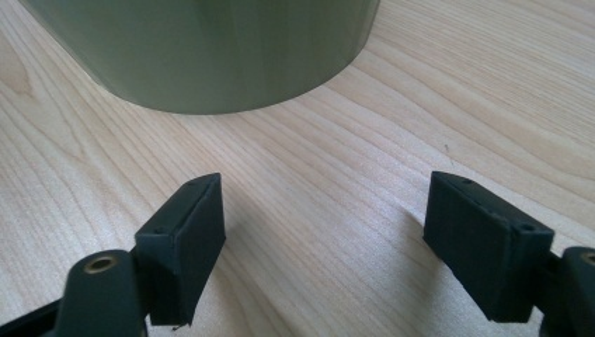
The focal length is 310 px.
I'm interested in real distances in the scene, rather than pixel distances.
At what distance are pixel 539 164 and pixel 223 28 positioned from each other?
0.416ft

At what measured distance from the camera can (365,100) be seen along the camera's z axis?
0.442ft

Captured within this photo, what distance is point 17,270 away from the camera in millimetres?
98

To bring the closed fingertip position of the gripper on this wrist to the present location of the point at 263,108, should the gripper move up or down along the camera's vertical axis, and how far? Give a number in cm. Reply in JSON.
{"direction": "up", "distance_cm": 3.3}

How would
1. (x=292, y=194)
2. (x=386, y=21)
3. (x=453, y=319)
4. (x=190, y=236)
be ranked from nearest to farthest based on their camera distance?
(x=190, y=236) < (x=453, y=319) < (x=292, y=194) < (x=386, y=21)

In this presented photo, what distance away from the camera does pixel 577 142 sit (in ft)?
0.404

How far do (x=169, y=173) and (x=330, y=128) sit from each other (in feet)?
0.219

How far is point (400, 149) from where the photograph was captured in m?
0.122

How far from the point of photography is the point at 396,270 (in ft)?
0.324

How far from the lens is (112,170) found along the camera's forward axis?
118 mm

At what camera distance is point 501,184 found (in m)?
0.114

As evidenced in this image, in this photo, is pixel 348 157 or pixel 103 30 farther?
pixel 348 157

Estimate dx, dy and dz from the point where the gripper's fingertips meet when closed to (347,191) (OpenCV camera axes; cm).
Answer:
(1.0, 0.2, 0.1)

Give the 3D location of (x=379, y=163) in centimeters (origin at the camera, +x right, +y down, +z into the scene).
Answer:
(3.2, -0.2, 11.9)

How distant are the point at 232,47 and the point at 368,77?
0.068 metres

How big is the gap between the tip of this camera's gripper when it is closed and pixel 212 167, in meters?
0.043

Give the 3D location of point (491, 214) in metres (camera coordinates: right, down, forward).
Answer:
(0.041, 0.010, 0.064)

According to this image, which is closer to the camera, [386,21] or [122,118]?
[122,118]

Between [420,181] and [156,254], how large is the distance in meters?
0.093

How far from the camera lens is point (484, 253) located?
0.066 meters

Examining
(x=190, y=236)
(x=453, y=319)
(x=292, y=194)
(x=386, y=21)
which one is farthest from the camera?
(x=386, y=21)

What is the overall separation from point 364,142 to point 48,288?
0.119m

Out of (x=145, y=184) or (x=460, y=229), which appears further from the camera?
(x=145, y=184)

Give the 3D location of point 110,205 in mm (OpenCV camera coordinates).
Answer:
(-68, 14, 110)

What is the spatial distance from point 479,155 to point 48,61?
0.666 ft

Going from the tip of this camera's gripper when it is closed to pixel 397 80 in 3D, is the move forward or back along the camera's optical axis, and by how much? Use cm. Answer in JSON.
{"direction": "forward", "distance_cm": 2.8}

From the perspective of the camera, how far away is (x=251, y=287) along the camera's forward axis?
0.096 meters
